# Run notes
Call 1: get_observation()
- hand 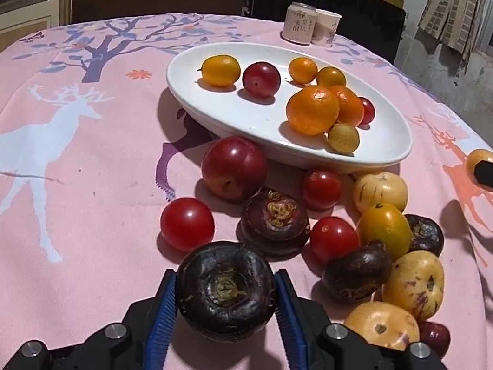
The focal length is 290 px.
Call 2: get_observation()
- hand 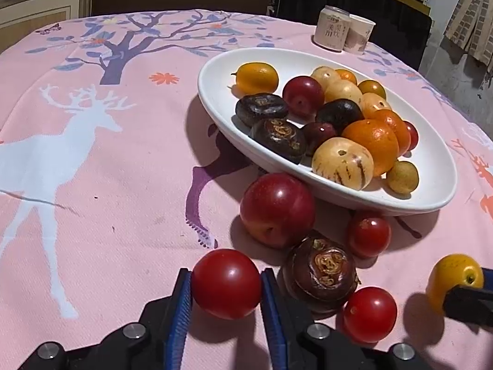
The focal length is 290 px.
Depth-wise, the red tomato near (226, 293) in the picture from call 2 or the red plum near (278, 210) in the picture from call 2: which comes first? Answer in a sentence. The red tomato is the nearer one.
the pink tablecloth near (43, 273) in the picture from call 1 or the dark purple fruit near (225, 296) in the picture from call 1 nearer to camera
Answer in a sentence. The dark purple fruit is closer to the camera.
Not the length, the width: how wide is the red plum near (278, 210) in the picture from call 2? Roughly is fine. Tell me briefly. Looks like 39 mm.
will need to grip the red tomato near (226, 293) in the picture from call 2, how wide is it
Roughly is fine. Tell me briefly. 28 mm, roughly.
